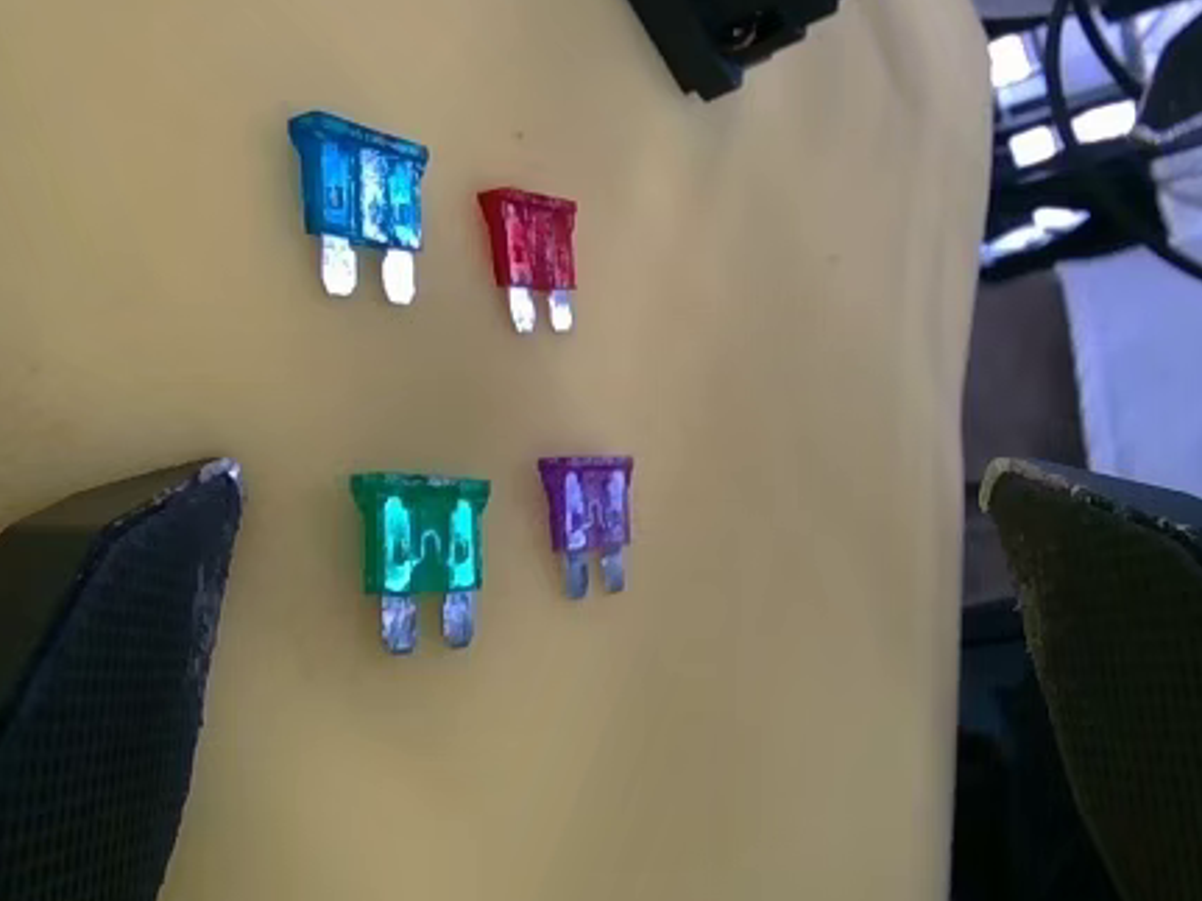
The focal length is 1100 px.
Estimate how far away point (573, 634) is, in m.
0.142
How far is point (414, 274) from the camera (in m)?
0.134
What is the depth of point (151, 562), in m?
0.077
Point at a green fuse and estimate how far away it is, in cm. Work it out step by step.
Position in the image: (419, 523)
Opposite edges: (410, 652), (421, 474)
Size in pixels = sqrt((421 - 410)^2 + (652 - 474)^2) = 178 px
True size: about 1.9 cm
Distance = focal length * true size / size in pixels = 1100 * 1.9 / 178 = 11.7 cm
